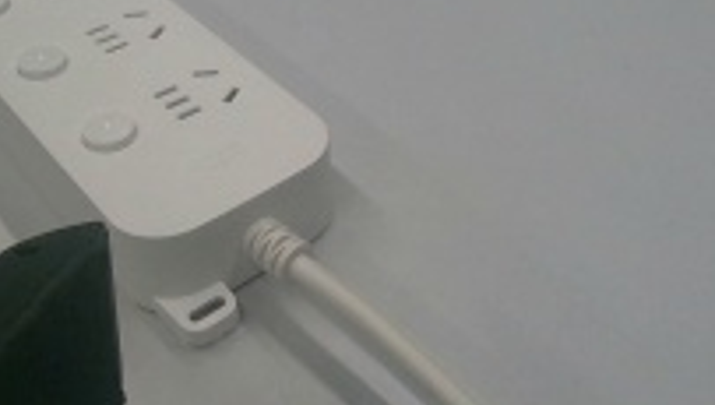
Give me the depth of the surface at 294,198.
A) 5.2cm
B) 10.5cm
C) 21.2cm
C) 21.2cm
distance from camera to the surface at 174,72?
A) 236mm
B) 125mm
A) 236mm
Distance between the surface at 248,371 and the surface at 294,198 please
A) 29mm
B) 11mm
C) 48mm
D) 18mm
C) 48mm
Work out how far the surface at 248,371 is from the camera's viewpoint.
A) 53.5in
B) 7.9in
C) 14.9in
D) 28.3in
B) 7.9in
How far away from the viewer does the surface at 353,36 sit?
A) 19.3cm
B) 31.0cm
B) 31.0cm
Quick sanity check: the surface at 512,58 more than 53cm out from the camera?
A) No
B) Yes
A) No
